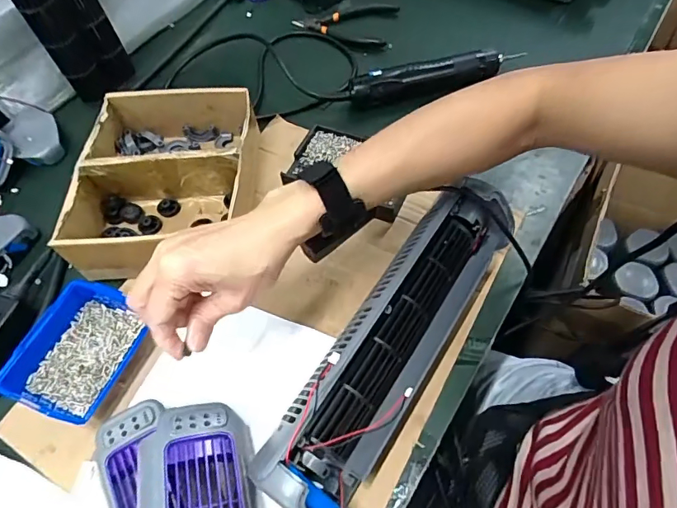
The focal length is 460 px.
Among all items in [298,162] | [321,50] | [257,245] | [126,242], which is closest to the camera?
[257,245]

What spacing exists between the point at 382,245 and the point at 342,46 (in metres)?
0.338

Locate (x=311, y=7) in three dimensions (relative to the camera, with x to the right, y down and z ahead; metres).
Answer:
(-0.042, -0.381, 0.715)

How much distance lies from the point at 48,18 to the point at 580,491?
0.706 meters

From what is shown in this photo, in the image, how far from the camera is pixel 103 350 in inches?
16.60

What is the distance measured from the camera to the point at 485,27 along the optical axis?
0.685 meters

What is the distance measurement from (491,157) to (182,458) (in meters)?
0.321

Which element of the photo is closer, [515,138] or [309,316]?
[515,138]

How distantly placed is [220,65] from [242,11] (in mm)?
140

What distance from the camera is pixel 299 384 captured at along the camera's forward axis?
413mm

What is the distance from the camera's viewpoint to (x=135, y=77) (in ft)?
2.159

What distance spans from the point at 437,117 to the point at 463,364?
0.709ft

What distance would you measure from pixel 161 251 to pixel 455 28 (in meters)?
0.578

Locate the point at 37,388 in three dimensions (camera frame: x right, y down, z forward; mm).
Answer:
(-259, 116, 406)

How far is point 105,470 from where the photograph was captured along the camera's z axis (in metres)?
0.362

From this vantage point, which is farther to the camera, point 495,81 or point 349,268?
point 349,268

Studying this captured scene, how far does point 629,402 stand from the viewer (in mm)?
251

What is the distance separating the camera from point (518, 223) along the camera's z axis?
47.9cm

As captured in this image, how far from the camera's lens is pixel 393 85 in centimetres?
56.6

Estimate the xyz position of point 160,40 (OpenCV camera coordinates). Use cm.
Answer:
(-26.8, -32.1, 70.4)

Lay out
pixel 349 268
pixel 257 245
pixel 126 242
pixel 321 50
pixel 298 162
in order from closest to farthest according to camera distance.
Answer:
pixel 257 245 → pixel 126 242 → pixel 349 268 → pixel 298 162 → pixel 321 50

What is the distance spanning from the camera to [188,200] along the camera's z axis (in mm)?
524

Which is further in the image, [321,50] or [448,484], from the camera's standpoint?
[321,50]
